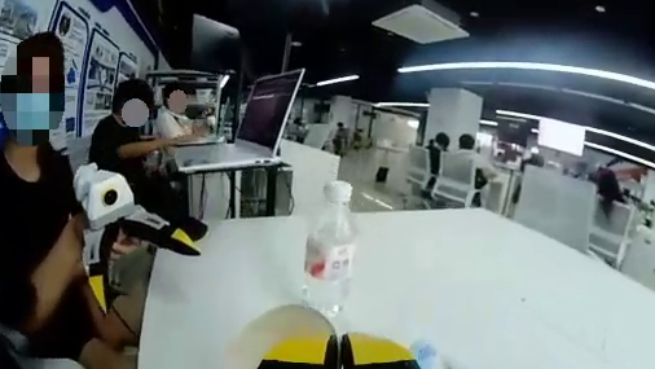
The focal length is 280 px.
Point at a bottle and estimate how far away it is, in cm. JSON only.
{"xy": [330, 242], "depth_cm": 31.2}
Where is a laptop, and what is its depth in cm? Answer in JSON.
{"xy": [271, 102], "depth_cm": 73.8}
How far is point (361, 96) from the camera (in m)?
5.073
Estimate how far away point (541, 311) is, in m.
0.375
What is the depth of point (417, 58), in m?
4.279
